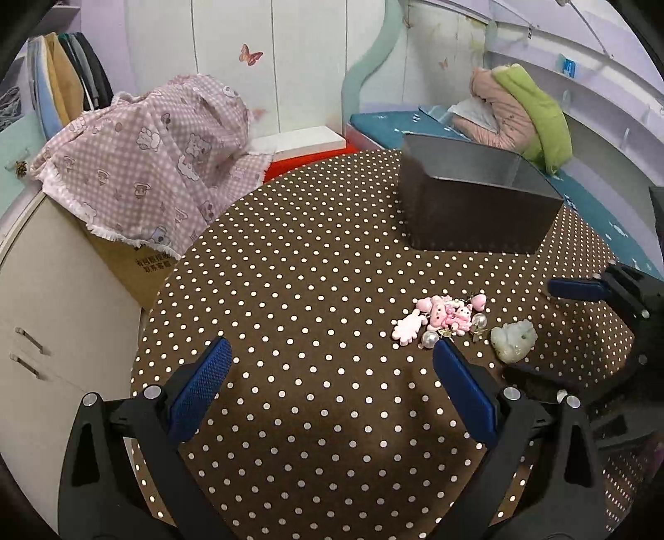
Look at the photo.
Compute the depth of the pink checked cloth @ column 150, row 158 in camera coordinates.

0.487 metres or so.

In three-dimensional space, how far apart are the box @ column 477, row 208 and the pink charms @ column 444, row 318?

Roughly 0.086 metres in a straight line.

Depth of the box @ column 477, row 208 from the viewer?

Around 0.165 metres.

